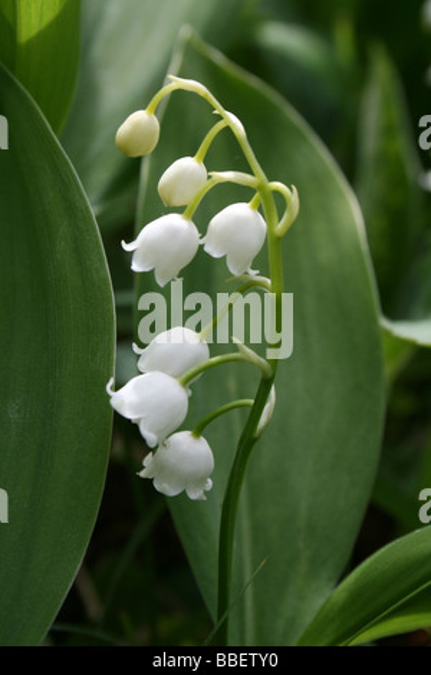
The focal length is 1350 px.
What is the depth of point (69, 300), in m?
0.150
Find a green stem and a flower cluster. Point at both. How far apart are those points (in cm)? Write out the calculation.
Green stem: pixel (239, 356), depth ≈ 14.2 cm
Flower cluster: pixel (167, 262), depth ≈ 13.9 cm
Gap across the image ≈ 1.2 cm
Depth gap = 14.2 - 13.9 = 0.3 cm
Total distance = √(gap across the image² + depth gap²) = √(1.2² + 0.3²) = 1.2 cm
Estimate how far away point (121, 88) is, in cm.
21.2
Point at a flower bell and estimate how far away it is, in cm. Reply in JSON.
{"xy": [151, 404], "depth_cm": 13.6}
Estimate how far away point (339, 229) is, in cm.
18.5
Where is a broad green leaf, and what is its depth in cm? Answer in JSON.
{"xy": [309, 385], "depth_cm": 18.0}
